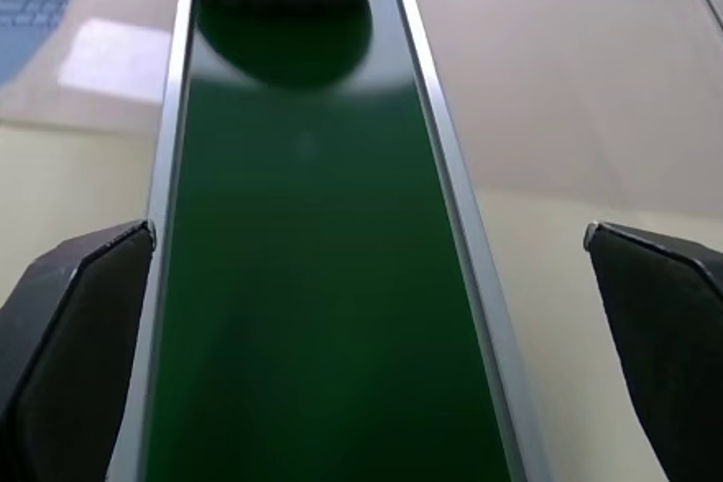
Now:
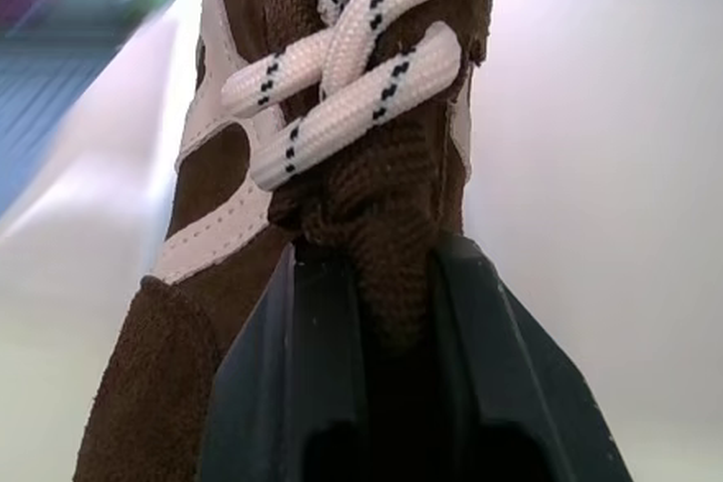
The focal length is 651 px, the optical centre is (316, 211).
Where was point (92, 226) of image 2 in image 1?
[108, 69]
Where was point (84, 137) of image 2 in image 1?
[95, 2]
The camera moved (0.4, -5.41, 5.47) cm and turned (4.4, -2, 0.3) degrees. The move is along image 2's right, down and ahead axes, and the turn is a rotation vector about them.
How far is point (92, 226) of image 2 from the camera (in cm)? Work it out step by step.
In image 1: (108, 69)
Lens distortion: small
Without the rotation = (108, 69) rotated by (-4.4, 2, -0.3) degrees = (135, 123)
Shift in y = 123 − 226 = -103 px
Pixels from centre = 123 − 211 = -88 px
Depth = (focal length × move down − pixels from centre × move ahead) / shift = (651 × (-5.41) − (-88) × 5.47) / (-103) = (-3521.91 − (-481.36)) / (-103) = -3040.55 / (-103) = 29.5 cm
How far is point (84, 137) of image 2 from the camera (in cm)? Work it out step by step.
In image 1: (95, 2)
Lens distortion: small
Without the rotation = (95, 2) rotated by (-4.4, 2, -0.3) degrees = (123, 59)
Shift in y = 59 − 137 = -78 px
Pixels from centre = 59 − 211 = -152 px
Depth = (focal length × move down − pixels from centre × move ahead) / shift = (651 × (-5.41) − (-152) × 5.47) / (-78) = (-3521.91 − (-831.44)) / (-78) = -2690.47 / (-78) = 34.5 cm
